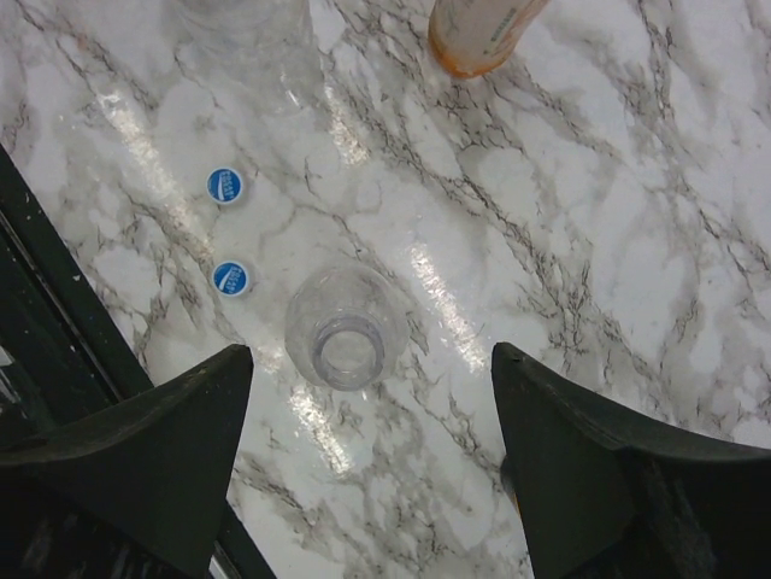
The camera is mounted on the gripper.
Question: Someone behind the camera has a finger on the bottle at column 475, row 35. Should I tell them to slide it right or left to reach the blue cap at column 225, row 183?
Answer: left

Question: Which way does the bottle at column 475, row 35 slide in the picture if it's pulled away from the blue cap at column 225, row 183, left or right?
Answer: right

